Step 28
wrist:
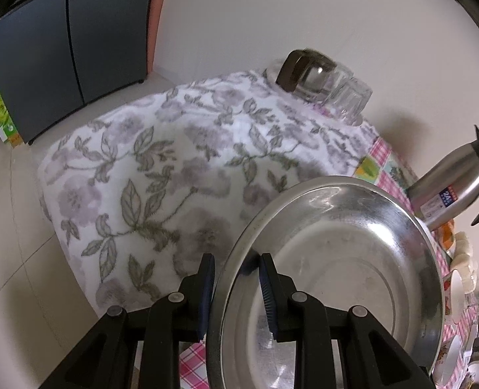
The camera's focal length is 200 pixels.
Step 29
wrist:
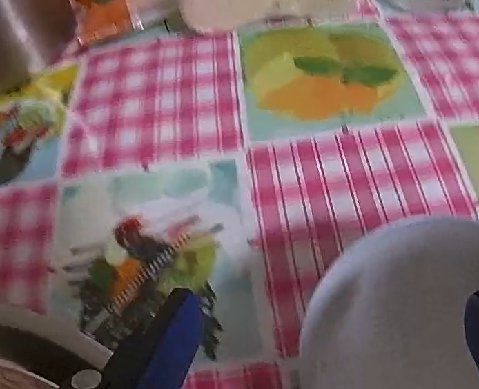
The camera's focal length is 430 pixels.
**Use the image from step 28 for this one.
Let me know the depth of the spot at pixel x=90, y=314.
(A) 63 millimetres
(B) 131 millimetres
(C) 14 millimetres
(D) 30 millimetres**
(B) 131 millimetres

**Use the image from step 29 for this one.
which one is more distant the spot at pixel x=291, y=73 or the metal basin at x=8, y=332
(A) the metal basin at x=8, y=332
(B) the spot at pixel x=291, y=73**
(B) the spot at pixel x=291, y=73

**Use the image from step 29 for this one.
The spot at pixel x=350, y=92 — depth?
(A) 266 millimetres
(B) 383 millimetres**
(A) 266 millimetres

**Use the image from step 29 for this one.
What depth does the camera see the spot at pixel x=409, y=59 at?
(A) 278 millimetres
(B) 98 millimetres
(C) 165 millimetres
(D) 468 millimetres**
(A) 278 millimetres

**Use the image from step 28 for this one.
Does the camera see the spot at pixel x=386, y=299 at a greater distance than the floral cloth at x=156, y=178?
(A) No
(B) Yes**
(A) No

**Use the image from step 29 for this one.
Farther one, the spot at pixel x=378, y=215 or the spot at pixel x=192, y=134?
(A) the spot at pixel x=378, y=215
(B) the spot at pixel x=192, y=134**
(B) the spot at pixel x=192, y=134

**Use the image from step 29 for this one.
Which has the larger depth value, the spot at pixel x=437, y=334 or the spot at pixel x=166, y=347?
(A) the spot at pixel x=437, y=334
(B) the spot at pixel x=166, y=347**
(A) the spot at pixel x=437, y=334

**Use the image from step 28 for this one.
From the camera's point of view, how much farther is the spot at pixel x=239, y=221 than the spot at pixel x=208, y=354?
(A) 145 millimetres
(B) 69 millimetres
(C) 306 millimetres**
(A) 145 millimetres

